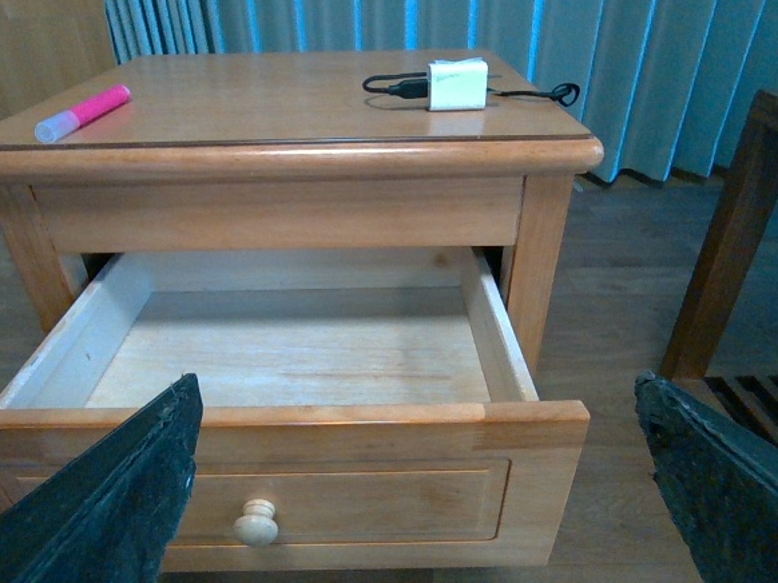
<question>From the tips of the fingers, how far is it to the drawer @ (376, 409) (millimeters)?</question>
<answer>193 millimeters</answer>
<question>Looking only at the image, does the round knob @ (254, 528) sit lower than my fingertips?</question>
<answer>yes</answer>
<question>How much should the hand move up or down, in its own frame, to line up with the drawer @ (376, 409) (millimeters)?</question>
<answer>139 millimeters down</answer>
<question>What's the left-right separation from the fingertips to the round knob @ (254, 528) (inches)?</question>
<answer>2.8 inches left</answer>
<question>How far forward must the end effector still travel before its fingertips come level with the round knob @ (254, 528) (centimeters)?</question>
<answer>10.7 centimeters</answer>
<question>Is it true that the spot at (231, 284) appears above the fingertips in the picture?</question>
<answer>yes</answer>
